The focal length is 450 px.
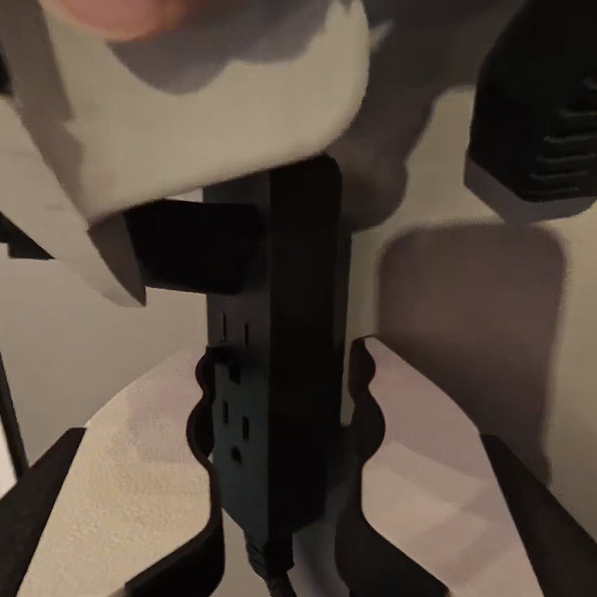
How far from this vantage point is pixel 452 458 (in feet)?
0.270

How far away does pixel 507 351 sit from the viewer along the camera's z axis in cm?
12.6

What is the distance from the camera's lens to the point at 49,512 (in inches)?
2.64

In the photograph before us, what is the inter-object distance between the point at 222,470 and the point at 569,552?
9.9 cm

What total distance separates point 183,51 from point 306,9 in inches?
0.63

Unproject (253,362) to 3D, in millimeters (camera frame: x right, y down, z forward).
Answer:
(-12, 19, 117)

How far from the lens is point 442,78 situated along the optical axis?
12.9cm

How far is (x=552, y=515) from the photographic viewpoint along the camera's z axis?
70 mm

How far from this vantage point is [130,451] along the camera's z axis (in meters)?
0.081

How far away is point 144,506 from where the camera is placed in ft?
0.226

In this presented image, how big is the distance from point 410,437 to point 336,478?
0.079 metres

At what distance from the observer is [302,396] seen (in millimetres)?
118

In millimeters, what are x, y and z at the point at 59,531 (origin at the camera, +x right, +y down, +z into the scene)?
(-38, 38, 64)

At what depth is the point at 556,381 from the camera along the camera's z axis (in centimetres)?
12.1

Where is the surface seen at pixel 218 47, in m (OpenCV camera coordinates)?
(-0.010, -0.030, 0.063)
